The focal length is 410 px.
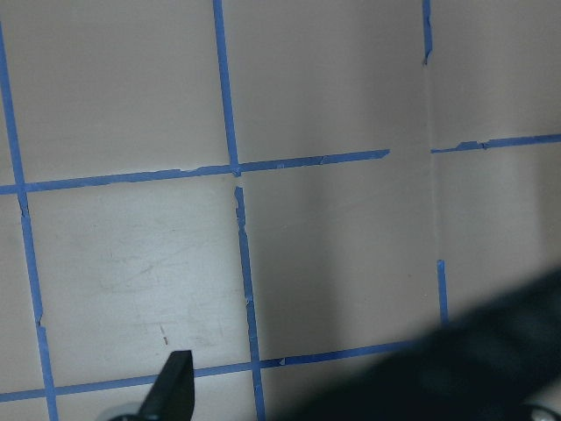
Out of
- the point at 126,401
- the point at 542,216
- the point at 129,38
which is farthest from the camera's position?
the point at 542,216

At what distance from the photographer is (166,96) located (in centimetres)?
46.5

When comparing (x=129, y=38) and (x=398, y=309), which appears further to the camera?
(x=398, y=309)

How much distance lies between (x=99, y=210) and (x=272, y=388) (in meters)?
0.298

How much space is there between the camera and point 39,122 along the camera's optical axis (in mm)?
454

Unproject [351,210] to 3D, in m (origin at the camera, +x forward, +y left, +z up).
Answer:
(0.494, -0.083, 0.002)

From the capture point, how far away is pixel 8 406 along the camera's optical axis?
0.473 m

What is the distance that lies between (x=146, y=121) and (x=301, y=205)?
0.666 feet

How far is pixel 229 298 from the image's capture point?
488mm

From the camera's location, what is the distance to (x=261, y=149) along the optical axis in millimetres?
479

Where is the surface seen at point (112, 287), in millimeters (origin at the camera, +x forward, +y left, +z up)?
(475, 199, -88)

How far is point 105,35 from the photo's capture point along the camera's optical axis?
454 mm

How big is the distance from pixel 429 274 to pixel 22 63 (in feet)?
1.753

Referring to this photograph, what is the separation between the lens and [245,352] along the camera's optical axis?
0.495 m

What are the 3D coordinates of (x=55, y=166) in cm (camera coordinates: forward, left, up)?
(45.9, 25.7, 5.2)

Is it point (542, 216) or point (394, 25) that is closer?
point (394, 25)

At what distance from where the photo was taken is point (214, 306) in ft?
1.599

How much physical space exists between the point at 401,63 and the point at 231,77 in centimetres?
20.3

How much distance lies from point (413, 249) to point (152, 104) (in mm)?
356

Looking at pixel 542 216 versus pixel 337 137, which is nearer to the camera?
pixel 337 137

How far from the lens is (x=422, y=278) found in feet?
1.670

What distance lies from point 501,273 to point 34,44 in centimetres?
61.8

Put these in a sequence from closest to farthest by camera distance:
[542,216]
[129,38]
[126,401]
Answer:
[129,38]
[126,401]
[542,216]
